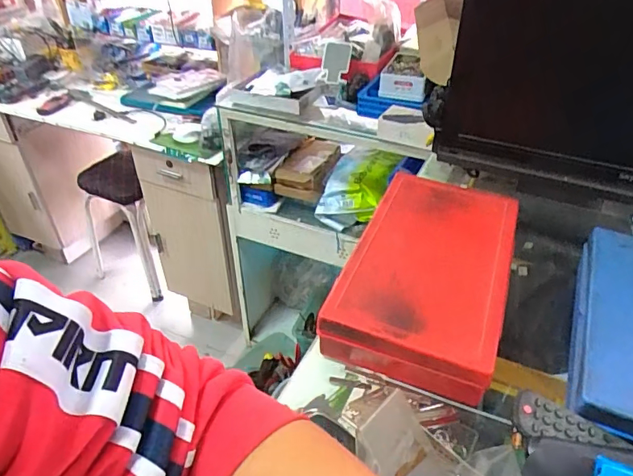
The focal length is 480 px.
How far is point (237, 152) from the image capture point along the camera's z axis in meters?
1.20

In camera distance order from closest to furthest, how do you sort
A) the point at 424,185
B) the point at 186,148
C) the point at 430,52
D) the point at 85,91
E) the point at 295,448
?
the point at 295,448
the point at 424,185
the point at 430,52
the point at 186,148
the point at 85,91

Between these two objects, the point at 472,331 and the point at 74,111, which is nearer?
the point at 472,331

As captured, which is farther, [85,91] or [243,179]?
[85,91]

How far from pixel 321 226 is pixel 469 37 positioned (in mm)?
605

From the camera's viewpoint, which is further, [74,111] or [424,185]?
[74,111]

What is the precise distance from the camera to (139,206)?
4.903 ft

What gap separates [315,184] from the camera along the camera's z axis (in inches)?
47.35

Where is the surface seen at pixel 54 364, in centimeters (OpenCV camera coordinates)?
(-10.4, 5.0, 19.0)

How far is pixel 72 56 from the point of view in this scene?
1.47 meters

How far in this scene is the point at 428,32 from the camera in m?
1.06

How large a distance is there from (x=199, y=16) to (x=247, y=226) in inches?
24.95

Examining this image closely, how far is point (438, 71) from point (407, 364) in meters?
0.79

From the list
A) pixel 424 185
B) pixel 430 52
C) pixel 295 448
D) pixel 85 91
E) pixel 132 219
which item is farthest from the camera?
pixel 132 219

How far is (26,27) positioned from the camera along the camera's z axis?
147.4 centimetres

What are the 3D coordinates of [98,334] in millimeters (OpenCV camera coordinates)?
(-101, 45, 222)

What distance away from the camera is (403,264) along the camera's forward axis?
0.57 metres

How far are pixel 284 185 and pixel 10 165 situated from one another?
0.93 m

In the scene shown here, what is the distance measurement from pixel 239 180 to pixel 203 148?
115mm

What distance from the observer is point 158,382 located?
22.3cm

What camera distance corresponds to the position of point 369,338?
491 millimetres

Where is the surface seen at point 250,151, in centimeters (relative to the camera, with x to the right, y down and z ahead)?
(-16.5, -21.7, 120.5)

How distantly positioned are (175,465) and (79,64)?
1.57 meters
